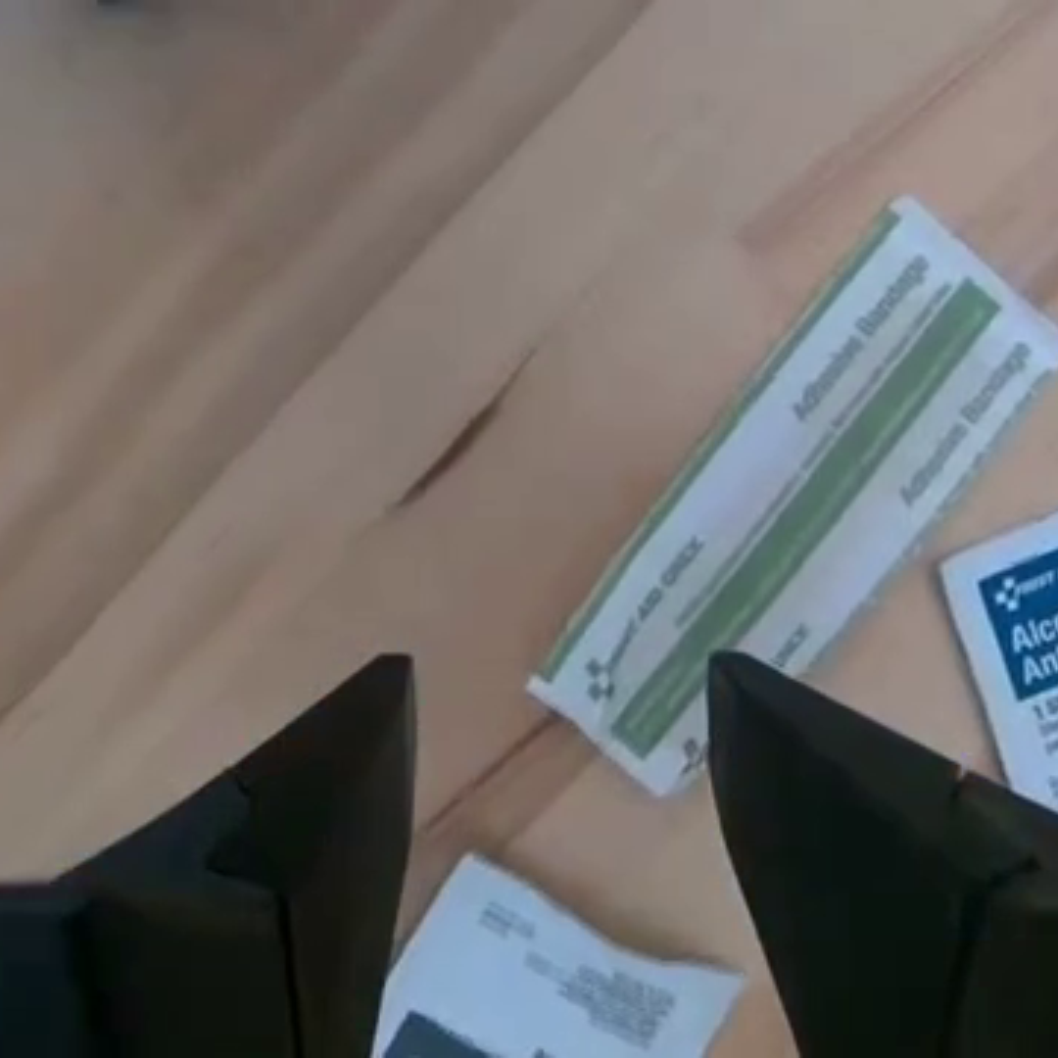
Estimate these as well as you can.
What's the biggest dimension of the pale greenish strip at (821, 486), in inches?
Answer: About 3.5 inches.
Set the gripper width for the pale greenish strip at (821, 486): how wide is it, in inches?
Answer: About 1.3 inches.
